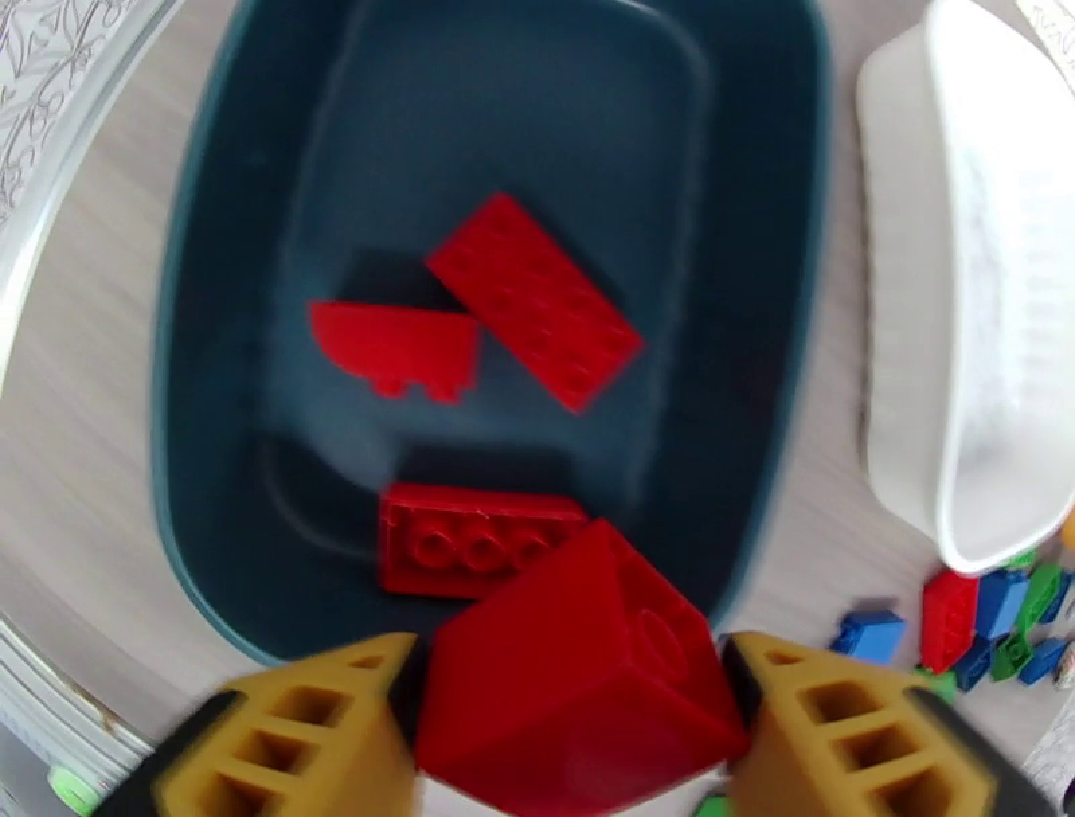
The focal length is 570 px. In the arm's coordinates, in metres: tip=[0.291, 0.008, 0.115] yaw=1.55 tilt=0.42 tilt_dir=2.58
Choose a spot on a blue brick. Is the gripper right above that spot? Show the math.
Blue brick: at (1001, 594)
Going straight down, the gripper lands at: (568, 674)
Gap right in the picture ~ 0.307 m
Gap up in the picture ~ -0.093 m, ignoring height (the point only appears above the landing spot because of the viewpoint)
Picture right, in the arm's axes = (cos(yaw), sin(yaw)) = (cos(1.55), sin(1.55)) = (0.021, 1.000)
Picture up, in the arm's axes = (-sin(yaw), cos(yaw)) = (-1.000, 0.021)
Move = gap right * picture right + gap up * picture up = 0.307 * (0.021, 1.000) + (-0.093) * (-1.000, 0.021) = (0.099, 0.305) m
Goal = tip + move = (0.291, 0.008) + (0.099, 0.305) = (0.390, 0.313) m
Distance to move = sqrt(0.099**2 + 0.305**2) = 0.321 m
Lined up (within 0.02 m)? 0.321 >= 0.02, so no
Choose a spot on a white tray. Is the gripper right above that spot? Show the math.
White tray: at (965, 109)
Going straight down, the gripper lands at: (568, 674)
Gap right in the picture ~ 0.248 m
Gap up in the picture ~ 0.191 m
Picture right, in the arm's axes = (cos(yaw), sin(yaw)) = (cos(1.55), sin(1.55)) = (0.021, 1.000)
Picture up, in the arm's axes = (-sin(yaw), cos(yaw)) = (-1.000, 0.021)
Move = gap right * picture right + gap up * picture up = 0.248 * (0.021, 1.000) + 0.191 * (-1.000, 0.021) = (-0.186, 0.252) m
Goal = tip + move = (0.291, 0.008) + (-0.186, 0.252) = (0.105, 0.260) m
Distance to move = sqrt((-0.186)**2 + 0.252**2) = 0.313 m
Lined up (within 0.02 m)? 0.313 >= 0.02, so no
